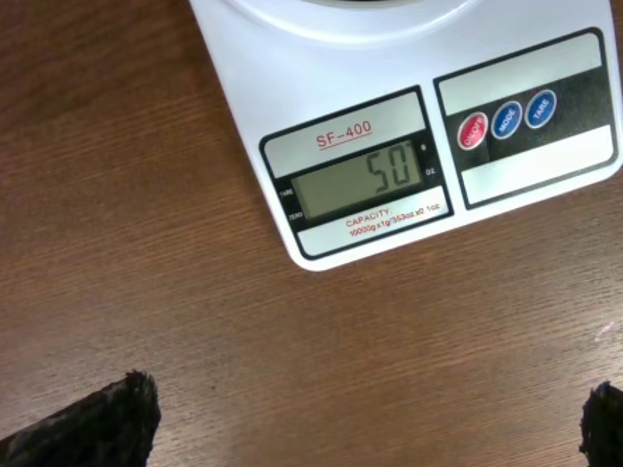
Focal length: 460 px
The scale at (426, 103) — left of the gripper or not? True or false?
false

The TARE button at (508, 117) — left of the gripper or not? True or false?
false

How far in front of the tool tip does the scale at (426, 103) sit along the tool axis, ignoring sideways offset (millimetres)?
117 mm

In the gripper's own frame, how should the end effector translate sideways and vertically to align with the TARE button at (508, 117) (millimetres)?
53 mm to the right / 37 mm up

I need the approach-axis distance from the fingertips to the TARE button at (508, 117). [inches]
4.7 in

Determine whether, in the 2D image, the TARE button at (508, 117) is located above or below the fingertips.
above

